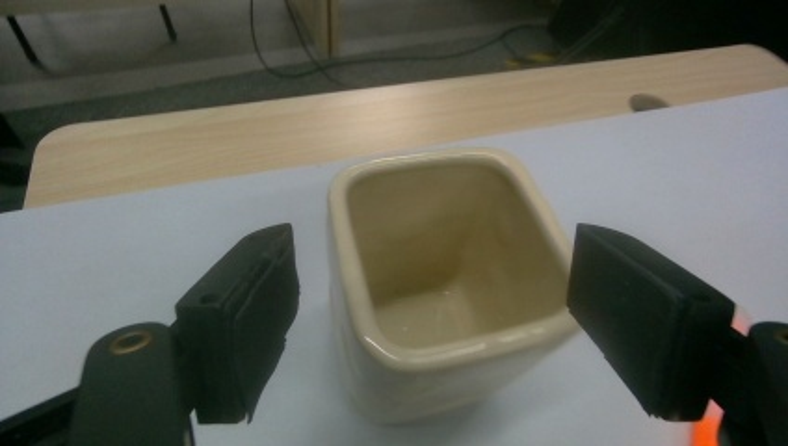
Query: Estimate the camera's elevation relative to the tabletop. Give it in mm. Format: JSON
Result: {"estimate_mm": 222}
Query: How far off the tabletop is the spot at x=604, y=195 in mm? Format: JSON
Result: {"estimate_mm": 0}
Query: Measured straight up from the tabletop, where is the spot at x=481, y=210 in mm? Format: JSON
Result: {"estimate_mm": 77}
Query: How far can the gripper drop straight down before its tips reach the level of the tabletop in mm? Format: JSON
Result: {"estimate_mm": 126}
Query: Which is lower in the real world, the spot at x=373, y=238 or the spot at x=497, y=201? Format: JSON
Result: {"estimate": "spot at x=373, y=238"}
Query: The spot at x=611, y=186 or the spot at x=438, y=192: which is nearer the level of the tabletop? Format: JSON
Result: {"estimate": "spot at x=611, y=186"}
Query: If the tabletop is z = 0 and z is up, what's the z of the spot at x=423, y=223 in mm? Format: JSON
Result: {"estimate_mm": 69}
